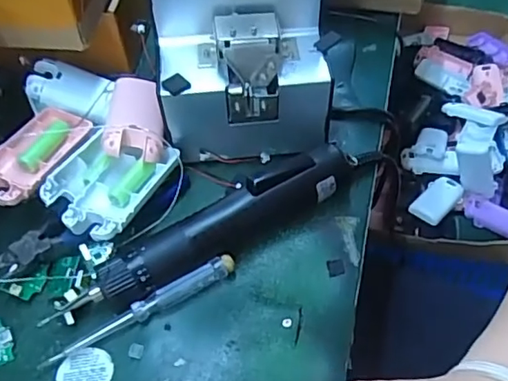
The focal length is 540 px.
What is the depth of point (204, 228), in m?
0.369
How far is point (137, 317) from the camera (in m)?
0.359
